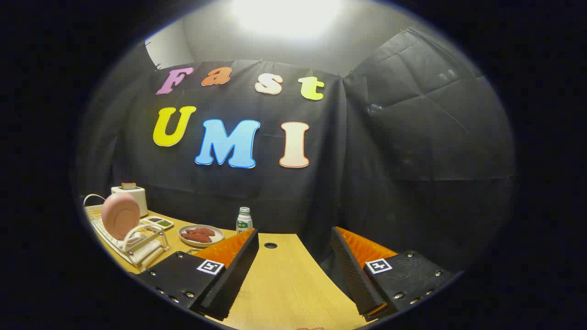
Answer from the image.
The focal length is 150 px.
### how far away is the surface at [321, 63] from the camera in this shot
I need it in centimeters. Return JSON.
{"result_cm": 93.8}

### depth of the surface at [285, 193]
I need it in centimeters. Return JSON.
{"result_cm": 78.0}

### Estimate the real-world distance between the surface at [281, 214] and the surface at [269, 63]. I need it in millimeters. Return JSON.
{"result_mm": 1232}

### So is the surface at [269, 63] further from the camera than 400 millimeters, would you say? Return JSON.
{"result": true}

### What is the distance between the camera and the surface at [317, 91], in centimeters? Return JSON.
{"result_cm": 91.8}

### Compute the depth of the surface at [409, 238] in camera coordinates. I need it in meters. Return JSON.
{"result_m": 0.405}

